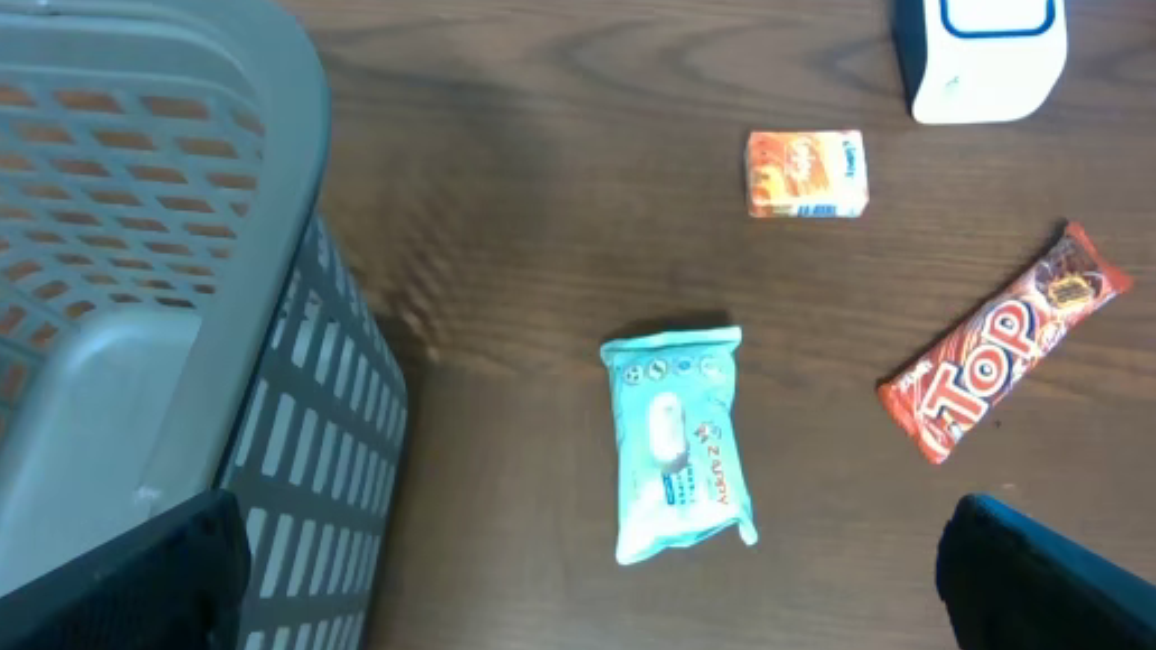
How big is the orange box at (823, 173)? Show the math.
Actual size ~ 7.6 cm
Edges: (747, 173), (865, 173)
Size in pixels = 865 - 747 = 118 px
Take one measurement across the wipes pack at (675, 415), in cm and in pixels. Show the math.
Actual size ~ 12.1 cm
Edges: (669, 332), (686, 546)
Size in pixels = sqrt((686 - 669)**2 + (546 - 332)**2) = 215 px
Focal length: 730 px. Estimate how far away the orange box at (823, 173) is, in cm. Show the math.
Depth = focal length * actual size / size in pixels = 730 * 7.6 / 118 = 47.0 cm
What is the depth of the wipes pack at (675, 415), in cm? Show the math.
Depth = focal length * actual size / size in pixels = 730 * 12.1 / 215 = 41.1 cm
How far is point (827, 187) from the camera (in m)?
0.47
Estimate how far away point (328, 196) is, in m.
0.52
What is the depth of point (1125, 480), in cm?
41.3
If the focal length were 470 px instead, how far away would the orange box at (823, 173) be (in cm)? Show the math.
Depth = focal length * actual size / size in pixels = 470 * 7.6 / 118 = 30.3 cm
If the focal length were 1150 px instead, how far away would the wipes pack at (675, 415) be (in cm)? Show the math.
Depth = focal length * actual size / size in pixels = 1150 * 12.1 / 215 = 64.7 cm
